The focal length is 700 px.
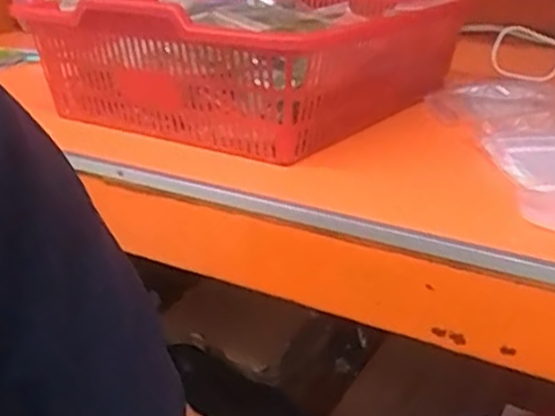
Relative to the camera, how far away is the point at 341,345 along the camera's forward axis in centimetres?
130.4

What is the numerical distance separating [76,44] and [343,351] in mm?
863

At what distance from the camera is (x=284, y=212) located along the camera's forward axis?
0.464 m

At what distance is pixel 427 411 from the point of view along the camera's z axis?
897 mm

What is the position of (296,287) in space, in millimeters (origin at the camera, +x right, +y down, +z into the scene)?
(13, 54, 474)

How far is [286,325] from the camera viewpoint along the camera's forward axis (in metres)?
1.328

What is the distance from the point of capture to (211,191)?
1.582 ft

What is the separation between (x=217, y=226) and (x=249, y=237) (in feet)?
0.088

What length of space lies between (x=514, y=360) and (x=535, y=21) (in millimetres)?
670

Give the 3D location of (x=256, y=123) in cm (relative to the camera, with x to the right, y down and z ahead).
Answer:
(-1.6, -6.4, 53.2)

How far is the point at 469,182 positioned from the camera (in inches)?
23.17

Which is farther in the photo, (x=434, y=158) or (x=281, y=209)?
(x=434, y=158)

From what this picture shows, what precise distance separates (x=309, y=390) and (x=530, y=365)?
1022 mm

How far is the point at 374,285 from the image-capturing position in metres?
0.432

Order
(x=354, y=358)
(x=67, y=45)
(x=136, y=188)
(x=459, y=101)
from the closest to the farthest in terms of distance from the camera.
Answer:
(x=136, y=188) < (x=67, y=45) < (x=459, y=101) < (x=354, y=358)

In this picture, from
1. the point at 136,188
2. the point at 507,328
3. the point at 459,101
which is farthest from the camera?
the point at 459,101

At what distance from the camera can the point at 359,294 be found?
44.2 cm

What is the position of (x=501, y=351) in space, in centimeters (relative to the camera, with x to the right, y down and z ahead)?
(13.1, 8.4, 40.7)

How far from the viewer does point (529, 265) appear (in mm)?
376

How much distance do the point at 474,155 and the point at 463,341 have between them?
8.09 inches

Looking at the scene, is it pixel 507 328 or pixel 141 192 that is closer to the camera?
pixel 507 328

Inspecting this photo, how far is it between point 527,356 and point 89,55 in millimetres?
429

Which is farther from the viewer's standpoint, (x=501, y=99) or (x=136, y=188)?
(x=501, y=99)
